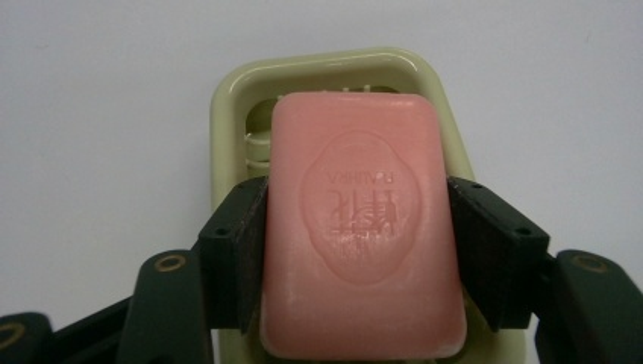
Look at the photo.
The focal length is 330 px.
camera depth of pixel x=293, y=81 (mm):
125
camera depth of the pale yellow-green soap dish located at x=228, y=97 (mm):
116
camera depth of pixel x=134, y=235 (mm):
130
camera depth of pixel x=542, y=105 (mm):
153
camera depth of pixel x=343, y=328 (mm):
76
camera depth of pixel x=379, y=214 (mm):
83
pixel x=137, y=232-pixel x=173, y=49 closer to camera:
pixel x=137, y=232
